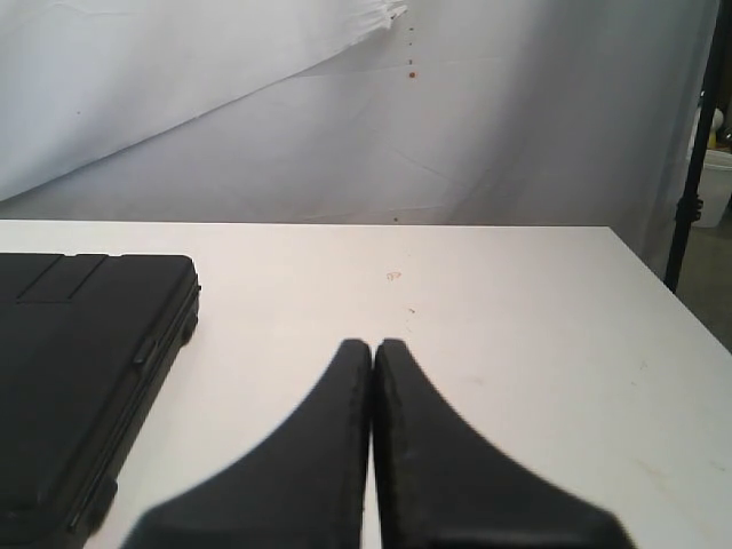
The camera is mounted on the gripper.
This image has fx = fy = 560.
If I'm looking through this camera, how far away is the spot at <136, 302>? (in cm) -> Close to 43.0 cm.
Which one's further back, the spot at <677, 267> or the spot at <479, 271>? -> The spot at <677, 267> is further.
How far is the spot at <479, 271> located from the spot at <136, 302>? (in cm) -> It comes to 35.3 cm.
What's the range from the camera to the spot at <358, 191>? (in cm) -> Around 101.5 cm.
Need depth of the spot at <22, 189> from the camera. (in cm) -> It's 96.7 cm away.
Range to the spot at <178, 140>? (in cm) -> I'd estimate 95.3 cm.
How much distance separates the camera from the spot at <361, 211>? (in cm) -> Somewhere near 103.2 cm.
